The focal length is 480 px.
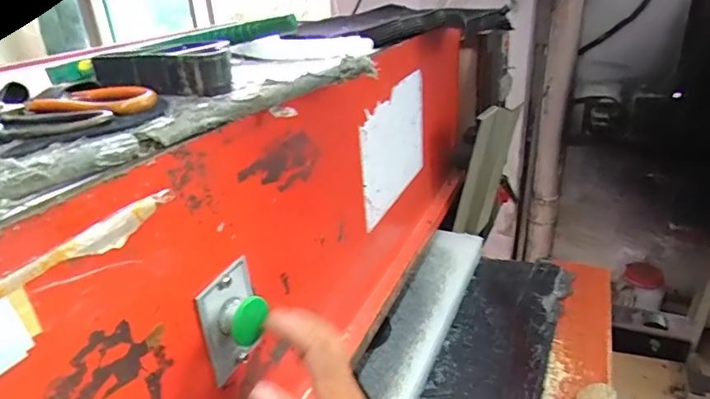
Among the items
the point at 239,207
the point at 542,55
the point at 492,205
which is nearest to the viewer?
the point at 239,207

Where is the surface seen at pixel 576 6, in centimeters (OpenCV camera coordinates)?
(59.2, -51.7, 129.7)

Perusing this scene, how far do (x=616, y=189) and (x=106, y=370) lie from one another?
1875 millimetres

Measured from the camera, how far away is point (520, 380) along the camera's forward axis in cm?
62.4

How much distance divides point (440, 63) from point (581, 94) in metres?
1.157

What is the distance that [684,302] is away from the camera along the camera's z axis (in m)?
2.089

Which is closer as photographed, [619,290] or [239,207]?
[239,207]

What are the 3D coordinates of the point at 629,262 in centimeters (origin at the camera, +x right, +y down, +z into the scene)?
(124.4, 28.5, 219.3)

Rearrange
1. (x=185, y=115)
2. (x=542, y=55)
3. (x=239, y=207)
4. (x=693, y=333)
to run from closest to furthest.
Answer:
(x=185, y=115) → (x=239, y=207) → (x=542, y=55) → (x=693, y=333)

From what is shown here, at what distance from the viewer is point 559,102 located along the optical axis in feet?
5.441

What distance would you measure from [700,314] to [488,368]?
1.816 metres

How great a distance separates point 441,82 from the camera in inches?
35.71

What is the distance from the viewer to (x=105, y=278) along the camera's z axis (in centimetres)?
28.0

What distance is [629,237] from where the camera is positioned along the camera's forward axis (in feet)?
6.627

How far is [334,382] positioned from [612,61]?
67.50 inches

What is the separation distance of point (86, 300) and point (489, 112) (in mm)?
728

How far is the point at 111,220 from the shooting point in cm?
27.8

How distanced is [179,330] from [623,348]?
0.694m

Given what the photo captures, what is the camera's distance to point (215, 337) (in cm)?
37.5

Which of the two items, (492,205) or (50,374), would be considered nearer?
(50,374)

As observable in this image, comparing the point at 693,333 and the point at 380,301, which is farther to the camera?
the point at 693,333

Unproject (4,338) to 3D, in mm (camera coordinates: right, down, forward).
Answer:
(-168, 66, 232)

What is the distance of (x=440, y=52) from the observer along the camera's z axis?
0.818 m
